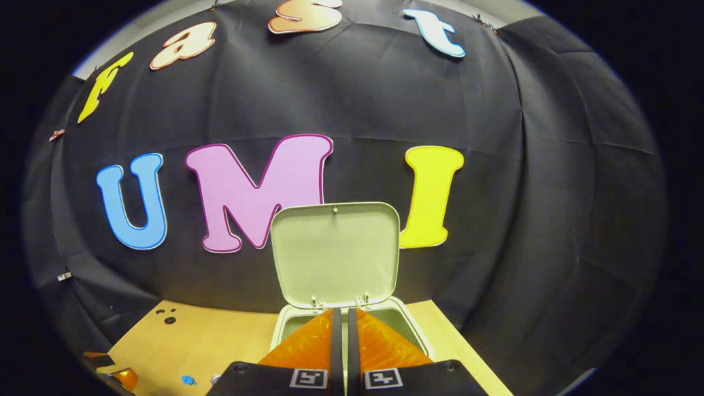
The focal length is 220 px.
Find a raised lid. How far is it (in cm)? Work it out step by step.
Position in the image: (336, 254)
Edge pixels: (274, 259), (398, 251)
Apparent size = √((398 - 274)² + (259 - 251)²) = 124 px
True size ≈ 18.1 cm
Distance from the camera = focal length × true size / apparent size = 220 × 18.1 / 124 = 32.1 cm
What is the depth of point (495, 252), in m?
0.589
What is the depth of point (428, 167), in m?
0.474
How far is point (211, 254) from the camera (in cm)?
50.6
